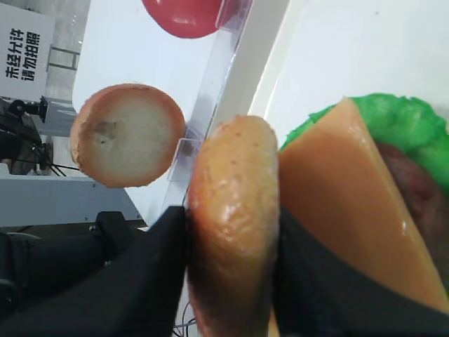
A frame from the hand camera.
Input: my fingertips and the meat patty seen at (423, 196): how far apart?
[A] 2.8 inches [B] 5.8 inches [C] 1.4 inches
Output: A
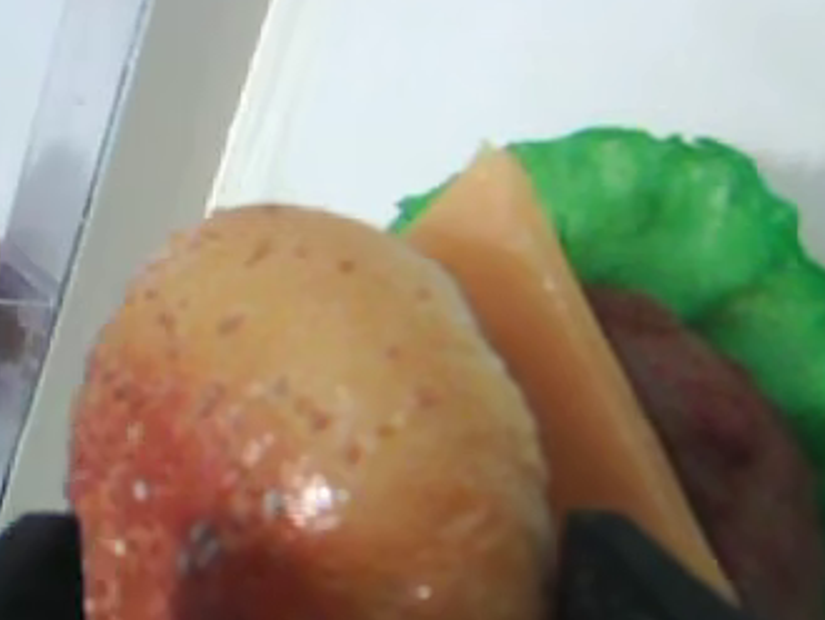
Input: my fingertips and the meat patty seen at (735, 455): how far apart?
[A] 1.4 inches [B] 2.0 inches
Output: B
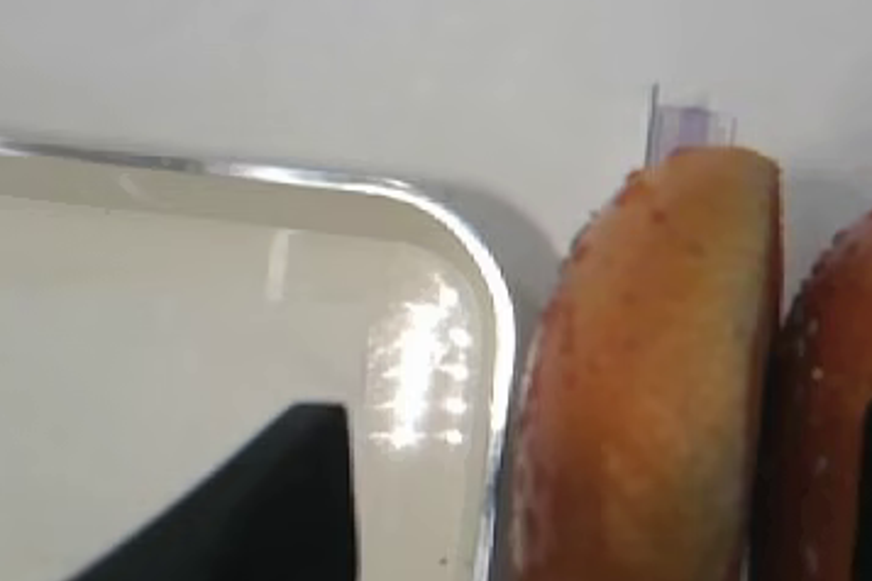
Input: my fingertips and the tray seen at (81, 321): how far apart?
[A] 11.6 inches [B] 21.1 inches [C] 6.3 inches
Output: C
